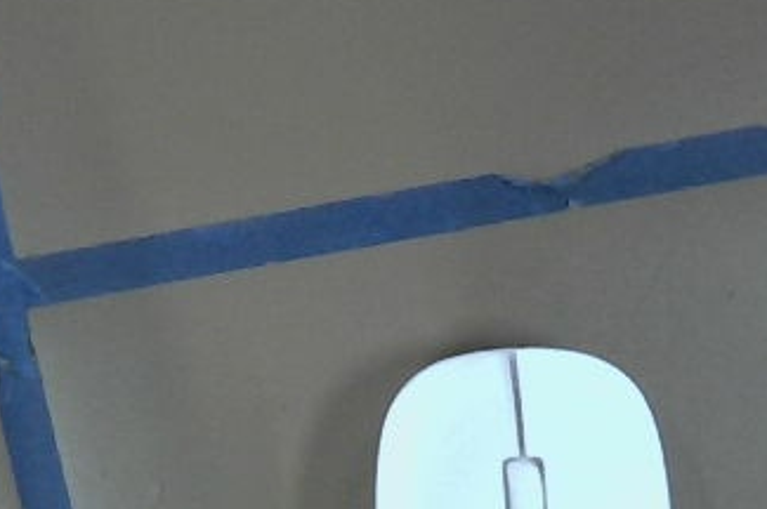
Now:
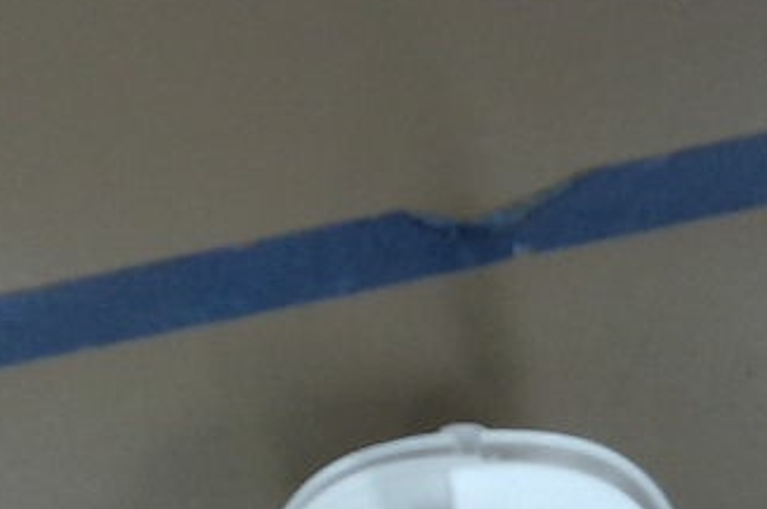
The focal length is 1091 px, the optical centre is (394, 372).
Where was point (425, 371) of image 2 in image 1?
[505, 288]
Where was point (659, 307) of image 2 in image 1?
[670, 249]
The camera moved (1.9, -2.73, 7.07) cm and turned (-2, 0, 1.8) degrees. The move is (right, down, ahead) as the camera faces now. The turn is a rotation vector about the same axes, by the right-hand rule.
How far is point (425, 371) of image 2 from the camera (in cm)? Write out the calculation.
Same point in image 1: (505, 288)
Lens distortion: small
Without the rotation = (505, 288) rotated by (2, 0, -1.8) degrees = (502, 246)
Disparity in y = 246 - 371 = -125 px
Pixels from centre = 246 - 372 = -126 px
Depth = (focal length * move down - pixels from centre * move ahead) / disparity = (1091 * (-2.73) - (-126) * 7.07) / (-125) = (-2978.43 - (-890.82)) / (-125) = -2087.61 / (-125) = 16.7 cm
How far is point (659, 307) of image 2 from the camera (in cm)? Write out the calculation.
Same point in image 1: (670, 249)
Lens distortion: small
Without the rotation = (670, 249) rotated by (2, 0, -1.8) degrees = (667, 202)
Disparity in y = 202 - 307 = -105 px
Pixels from centre = 202 - 372 = -170 px
Depth = (focal length * move down - pixels from centre * move ahead) / disparity = (1091 * (-2.73) - (-170) * 7.07) / (-105) = (-2978.43 - (-1201.9)) / (-105) = -1776.53 / (-105) = 16.9 cm
